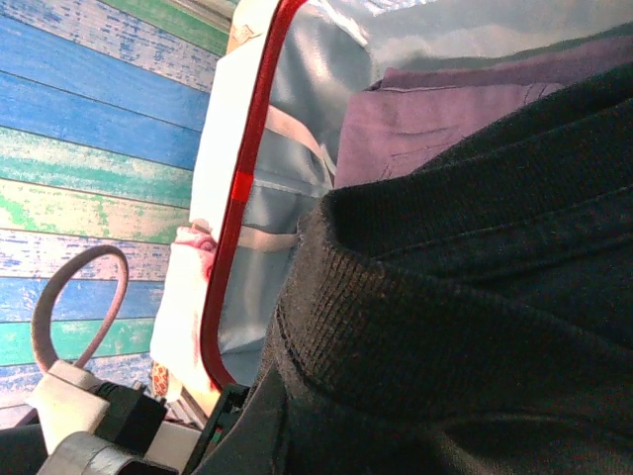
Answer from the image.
The distance between the lens and the spot at pixel (0,261) is 63.6 centimetres.
The distance between the lens and the spot at pixel (126,46) is 68.6 centimetres.
The distance between the lens and the spot at pixel (277,119) is 41.4 centimetres.
The distance between the lens and the spot at pixel (356,390) is 6.1 centimetres.
The distance between the lens and the spot at pixel (538,409) is 6.9 centimetres.
The distance between the lens and the spot at pixel (189,73) is 76.7 centimetres.
The spot at pixel (57,195) has a depth from the camera of 66.7 centimetres.
The straight-line distance between the spot at pixel (0,261) and the spot at pixel (538,409) is 80.0 centimetres.
